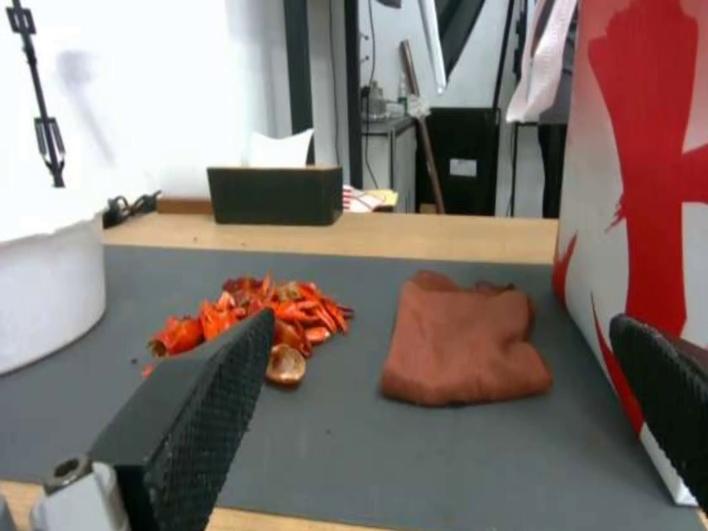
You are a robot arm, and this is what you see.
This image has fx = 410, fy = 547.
(1) I need to know which of the dull rust-red towel and the takeout bag at <683, 222> is farther from the camera.
Solution: the dull rust-red towel
(2) Measure the black tissue box for me, longest side. (in cm)
Solution: Roughly 24 centimetres.
